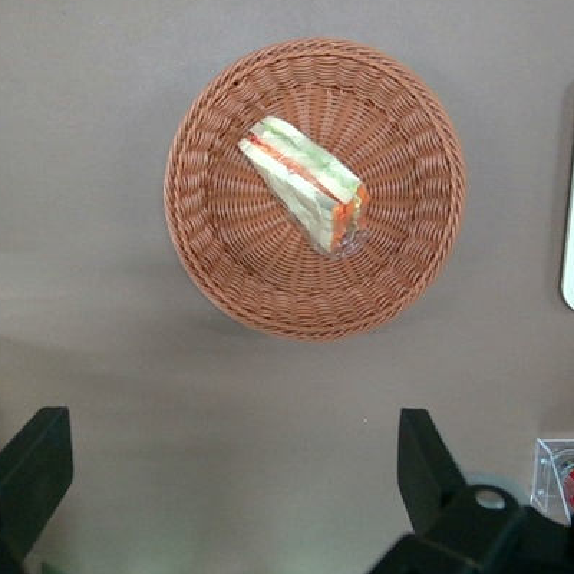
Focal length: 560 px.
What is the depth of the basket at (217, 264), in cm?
54.0
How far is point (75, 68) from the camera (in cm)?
56.8
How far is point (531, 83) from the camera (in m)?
0.57
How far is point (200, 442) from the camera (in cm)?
64.6
